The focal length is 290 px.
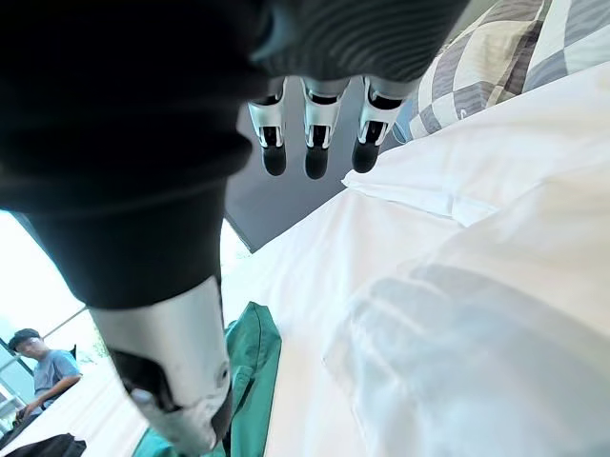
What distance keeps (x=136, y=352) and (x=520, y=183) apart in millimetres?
325

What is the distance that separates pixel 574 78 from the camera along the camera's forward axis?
0.29 m

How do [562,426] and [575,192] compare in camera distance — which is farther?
[575,192]

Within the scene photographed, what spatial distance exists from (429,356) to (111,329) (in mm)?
174

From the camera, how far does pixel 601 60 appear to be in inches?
10.32

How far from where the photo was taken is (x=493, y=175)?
0.31m

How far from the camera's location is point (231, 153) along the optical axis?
5.7cm

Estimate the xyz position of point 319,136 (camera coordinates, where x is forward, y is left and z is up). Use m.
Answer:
(0.171, -0.013, 0.062)

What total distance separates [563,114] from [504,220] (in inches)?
7.43

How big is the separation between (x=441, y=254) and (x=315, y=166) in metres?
0.14

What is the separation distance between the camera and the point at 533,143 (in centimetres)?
30.2

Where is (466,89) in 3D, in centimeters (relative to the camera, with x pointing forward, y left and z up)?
(53.8, -31.7, 28.2)

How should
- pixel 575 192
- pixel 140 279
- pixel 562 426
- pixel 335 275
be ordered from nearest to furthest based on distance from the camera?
pixel 140 279
pixel 562 426
pixel 575 192
pixel 335 275

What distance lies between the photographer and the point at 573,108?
0.30 m

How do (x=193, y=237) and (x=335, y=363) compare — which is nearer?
(x=193, y=237)

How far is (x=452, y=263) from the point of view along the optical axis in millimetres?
233

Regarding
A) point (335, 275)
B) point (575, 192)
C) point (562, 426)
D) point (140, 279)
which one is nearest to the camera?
point (140, 279)

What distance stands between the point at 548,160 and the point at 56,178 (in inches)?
13.63

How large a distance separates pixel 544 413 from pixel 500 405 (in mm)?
17

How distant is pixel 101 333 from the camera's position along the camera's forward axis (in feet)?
0.22

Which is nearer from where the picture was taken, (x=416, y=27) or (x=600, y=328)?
(x=416, y=27)

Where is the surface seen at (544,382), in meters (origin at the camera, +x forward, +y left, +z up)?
(0.119, -0.103, -0.060)

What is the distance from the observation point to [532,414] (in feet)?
0.37
